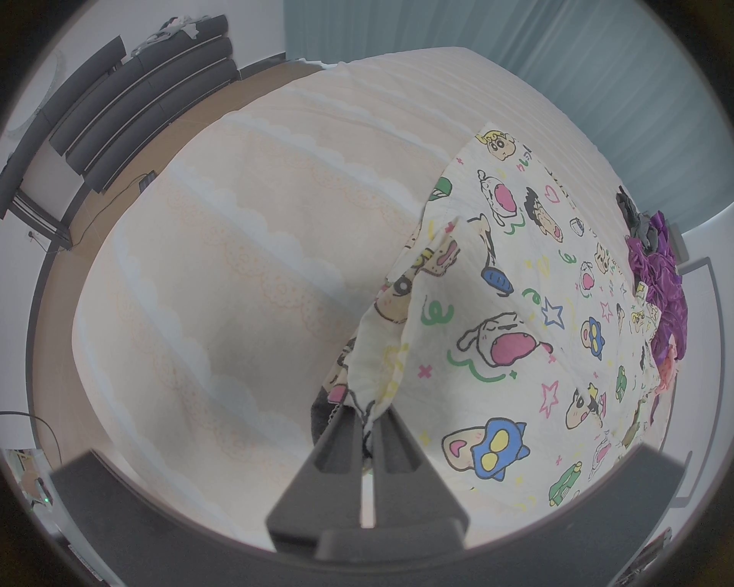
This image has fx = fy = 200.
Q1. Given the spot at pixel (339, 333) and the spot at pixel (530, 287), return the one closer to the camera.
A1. That's the spot at pixel (339, 333).

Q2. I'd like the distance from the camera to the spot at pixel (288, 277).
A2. 10.3cm, roughly.

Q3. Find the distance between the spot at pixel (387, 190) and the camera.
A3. The camera is 12.9cm from the spot at pixel (387, 190).

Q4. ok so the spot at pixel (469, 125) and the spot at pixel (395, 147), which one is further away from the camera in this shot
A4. Farther: the spot at pixel (469, 125)

